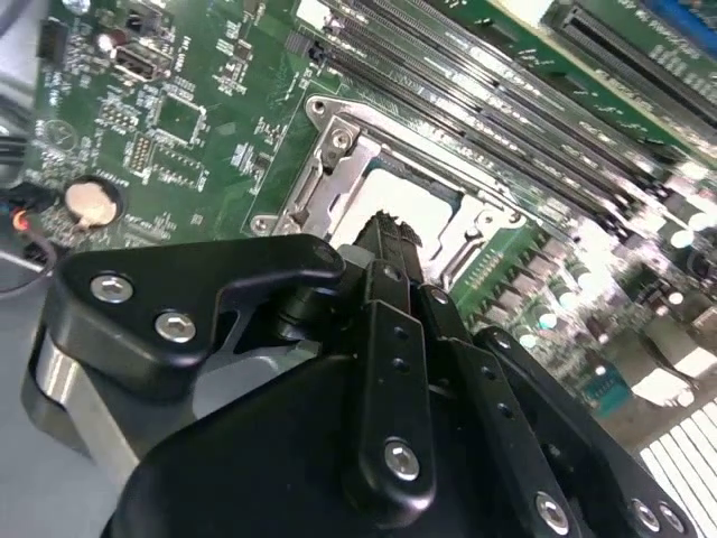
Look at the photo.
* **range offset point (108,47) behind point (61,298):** 80 millimeters
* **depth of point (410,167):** 174 millimeters
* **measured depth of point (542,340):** 227 millimeters
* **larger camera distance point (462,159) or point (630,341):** point (630,341)
